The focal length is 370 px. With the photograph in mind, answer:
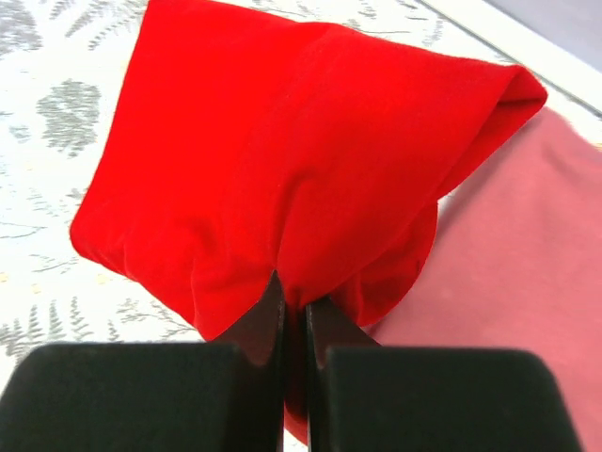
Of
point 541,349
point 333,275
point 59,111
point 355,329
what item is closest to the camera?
point 355,329

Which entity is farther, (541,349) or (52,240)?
(52,240)

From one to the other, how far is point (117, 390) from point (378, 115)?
4.30 inches

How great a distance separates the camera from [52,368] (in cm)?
3.2

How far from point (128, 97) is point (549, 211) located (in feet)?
0.940

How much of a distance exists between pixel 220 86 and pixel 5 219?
23.4 cm

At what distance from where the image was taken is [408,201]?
0.114m

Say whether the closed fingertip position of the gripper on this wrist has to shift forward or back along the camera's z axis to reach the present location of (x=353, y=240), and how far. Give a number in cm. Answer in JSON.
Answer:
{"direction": "back", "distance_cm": 3.9}

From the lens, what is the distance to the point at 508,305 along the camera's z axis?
0.235 m

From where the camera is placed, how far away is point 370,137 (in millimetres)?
118

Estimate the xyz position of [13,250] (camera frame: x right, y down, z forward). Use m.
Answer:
(-0.237, 0.016, 0.301)

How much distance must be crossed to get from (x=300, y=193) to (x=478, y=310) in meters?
0.173

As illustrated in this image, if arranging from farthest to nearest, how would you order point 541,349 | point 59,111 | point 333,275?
point 59,111 > point 541,349 > point 333,275

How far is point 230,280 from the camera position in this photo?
0.154 meters

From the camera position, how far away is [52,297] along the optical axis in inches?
11.83

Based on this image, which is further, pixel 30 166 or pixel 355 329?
pixel 30 166

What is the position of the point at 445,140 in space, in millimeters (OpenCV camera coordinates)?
(44, -27, 113)

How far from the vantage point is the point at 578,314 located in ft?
0.757

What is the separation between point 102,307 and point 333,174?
0.849ft

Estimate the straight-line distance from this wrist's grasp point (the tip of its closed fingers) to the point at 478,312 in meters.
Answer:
0.147

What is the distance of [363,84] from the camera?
12.7cm

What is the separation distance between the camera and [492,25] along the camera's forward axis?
25.3 centimetres

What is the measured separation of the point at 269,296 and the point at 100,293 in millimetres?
241

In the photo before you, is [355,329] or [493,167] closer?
[355,329]

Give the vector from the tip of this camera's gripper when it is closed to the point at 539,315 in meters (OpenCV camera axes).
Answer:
(0.153, 0.036, 0.084)

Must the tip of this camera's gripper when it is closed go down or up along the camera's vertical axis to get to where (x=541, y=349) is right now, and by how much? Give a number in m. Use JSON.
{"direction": "down", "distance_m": 0.056}

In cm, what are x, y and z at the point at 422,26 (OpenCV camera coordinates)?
(8.5, -14.1, 25.5)
